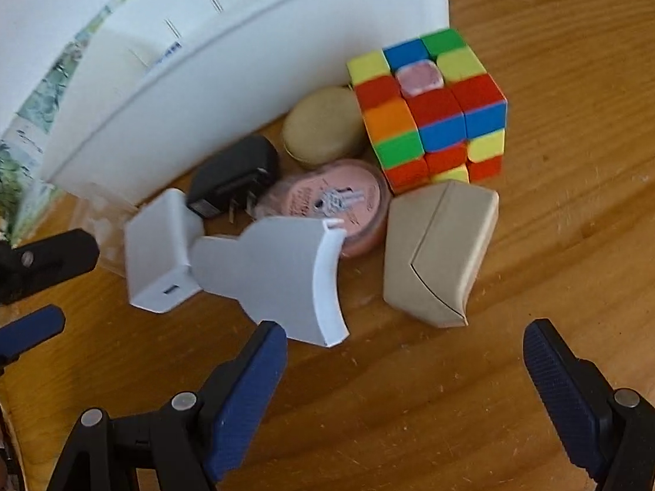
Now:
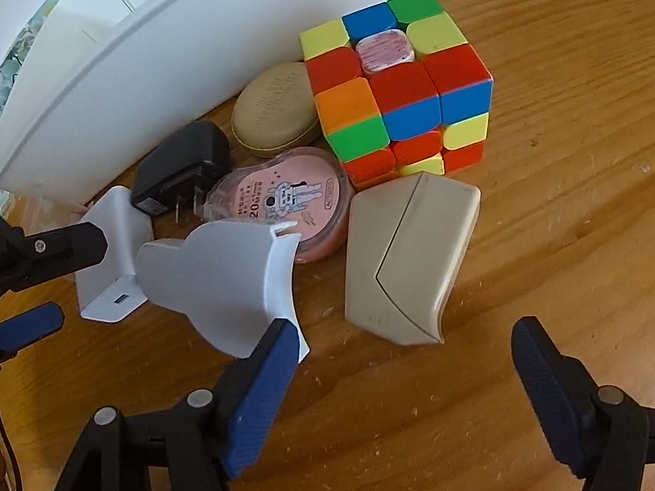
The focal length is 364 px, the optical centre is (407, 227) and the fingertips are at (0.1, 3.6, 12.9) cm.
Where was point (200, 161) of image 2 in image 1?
[253, 170]
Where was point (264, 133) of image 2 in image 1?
[313, 147]
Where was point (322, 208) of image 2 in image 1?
[365, 209]
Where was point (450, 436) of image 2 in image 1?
[472, 412]
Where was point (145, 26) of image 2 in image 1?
[199, 55]
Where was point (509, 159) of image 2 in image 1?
[524, 171]
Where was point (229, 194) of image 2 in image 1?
[280, 198]
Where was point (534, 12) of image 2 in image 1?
[548, 43]
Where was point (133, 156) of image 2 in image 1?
[188, 164]
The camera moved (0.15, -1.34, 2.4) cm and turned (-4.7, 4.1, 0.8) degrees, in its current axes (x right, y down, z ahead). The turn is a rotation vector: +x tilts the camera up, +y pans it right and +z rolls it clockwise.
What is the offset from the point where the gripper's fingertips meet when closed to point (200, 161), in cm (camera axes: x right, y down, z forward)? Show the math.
Same point in image 1: (253, 170)
Lens distortion: too large to triangulate
Depth by eye ≈ 14.6 cm
Right of the camera ≈ -9.5 cm
Down from the camera ≈ -3.0 cm
From the fingertips = (right, down, depth) − fingertips = (-9.5, -3.0, 14.6) − (0.1, 3.6, 12.9) = (-9.6, -6.6, 1.7) cm
If I closed now, would that point be between the fingertips? no
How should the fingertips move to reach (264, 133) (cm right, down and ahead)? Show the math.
Same point in image 1: (313, 147)
Lens distortion: too large to triangulate
Depth by eye ≈ 15.6 cm
Right of the camera ≈ -6.6 cm
Down from the camera ≈ -4.4 cm
From the fingertips = (right, down, depth) − fingertips = (-6.6, -4.4, 15.6) − (0.1, 3.6, 12.9) = (-6.7, -8.0, 2.7) cm
If I closed now, would that point be between the fingertips? no
